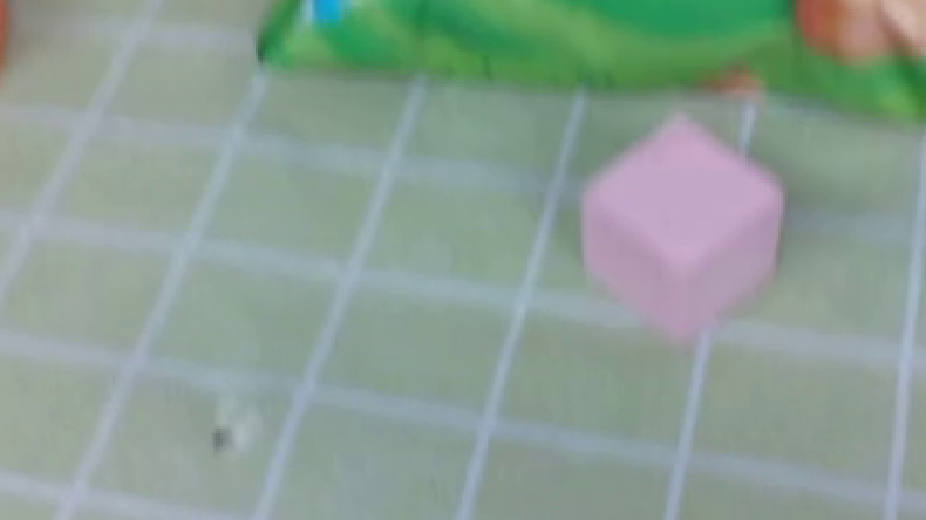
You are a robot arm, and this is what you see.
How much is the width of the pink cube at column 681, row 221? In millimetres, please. 51
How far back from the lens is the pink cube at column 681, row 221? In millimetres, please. 344
